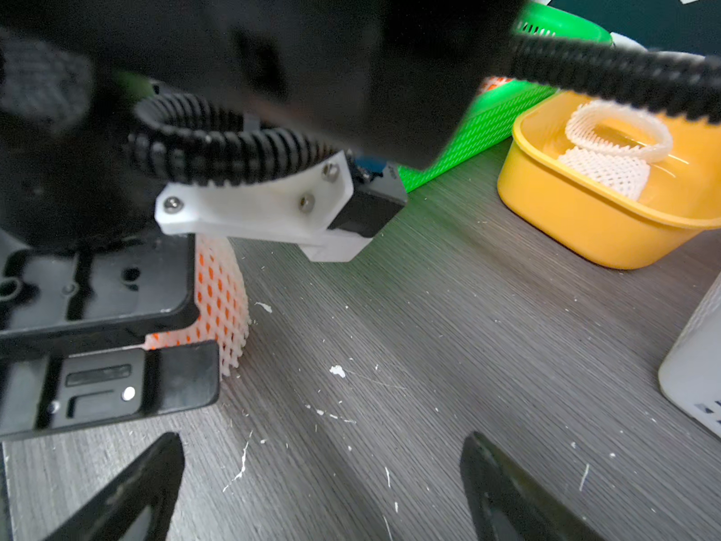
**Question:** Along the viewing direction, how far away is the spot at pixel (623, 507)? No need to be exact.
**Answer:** 0.18 metres

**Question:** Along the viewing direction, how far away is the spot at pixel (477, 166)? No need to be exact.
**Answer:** 0.36 metres

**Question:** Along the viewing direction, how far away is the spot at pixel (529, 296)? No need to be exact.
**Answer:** 0.26 metres

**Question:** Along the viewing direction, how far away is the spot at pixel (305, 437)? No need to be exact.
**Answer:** 0.18 metres

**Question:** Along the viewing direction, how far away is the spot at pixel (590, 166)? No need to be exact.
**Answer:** 0.31 metres

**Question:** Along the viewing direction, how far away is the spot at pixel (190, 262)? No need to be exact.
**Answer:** 0.09 metres

